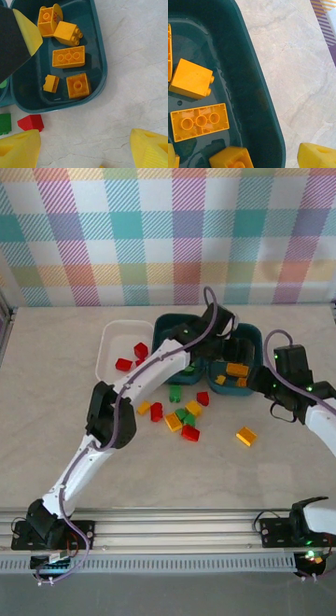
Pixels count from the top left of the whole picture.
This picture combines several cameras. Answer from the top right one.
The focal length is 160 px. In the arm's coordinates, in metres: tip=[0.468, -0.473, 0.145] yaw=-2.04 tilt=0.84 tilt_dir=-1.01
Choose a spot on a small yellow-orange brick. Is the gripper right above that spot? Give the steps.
Small yellow-orange brick: pixel (232, 167)
Going straight down, the gripper lands at: (188, 141)
Error right in the image ~ 0.039 m
Error up in the image ~ -0.026 m
Image right, in the arm's axes = (cos(yaw), sin(yaw)) = (cos(-2.04), sin(-2.04)) = (-0.452, -0.892)
Image up, in the arm's axes = (-sin(yaw), cos(yaw)) = (0.892, -0.452)
Move = error right * image right + error up * image up = 0.039 * (-0.452, -0.892) + (-0.026) * (0.892, -0.452) = (-0.041, -0.023) m
New position = tip + move = (0.468, -0.473) + (-0.041, -0.023) = (0.427, -0.496) m
Distance to move = sqrt((-0.041)**2 + (-0.023)**2) = 0.047 m
Lined up (within 0.02 m)? 0.047 >= 0.02, so no
